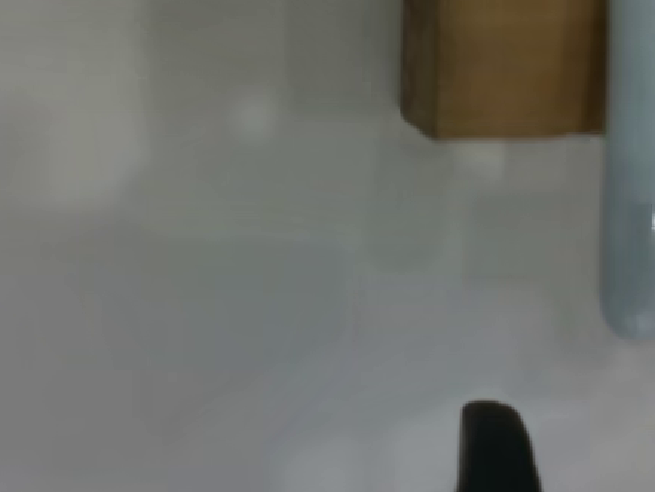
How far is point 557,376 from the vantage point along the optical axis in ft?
0.726

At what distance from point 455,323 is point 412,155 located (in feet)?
0.137

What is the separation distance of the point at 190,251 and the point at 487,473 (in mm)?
114

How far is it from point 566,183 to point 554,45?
0.051 meters

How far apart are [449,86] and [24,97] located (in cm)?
8.9

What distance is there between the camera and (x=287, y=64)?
7.76 inches

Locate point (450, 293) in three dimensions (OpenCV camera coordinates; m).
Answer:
(0.029, 0.011, 0.213)

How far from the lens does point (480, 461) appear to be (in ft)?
0.348

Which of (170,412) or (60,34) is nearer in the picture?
(60,34)

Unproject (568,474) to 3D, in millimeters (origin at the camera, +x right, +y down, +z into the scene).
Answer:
(61, 58, 228)

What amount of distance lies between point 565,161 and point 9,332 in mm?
130

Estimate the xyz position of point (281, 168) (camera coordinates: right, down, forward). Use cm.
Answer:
(-1.0, -1.7, 20.2)

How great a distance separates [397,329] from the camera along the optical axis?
214 mm

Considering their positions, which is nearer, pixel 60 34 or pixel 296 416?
pixel 60 34

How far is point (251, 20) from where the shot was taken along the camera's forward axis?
7.65 inches

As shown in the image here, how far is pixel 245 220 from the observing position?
20.4 cm

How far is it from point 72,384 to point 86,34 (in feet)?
0.252

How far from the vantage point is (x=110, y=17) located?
0.191 metres

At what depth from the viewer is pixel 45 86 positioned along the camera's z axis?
0.193 meters

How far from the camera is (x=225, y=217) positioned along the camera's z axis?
203 millimetres

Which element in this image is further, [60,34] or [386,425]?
[386,425]
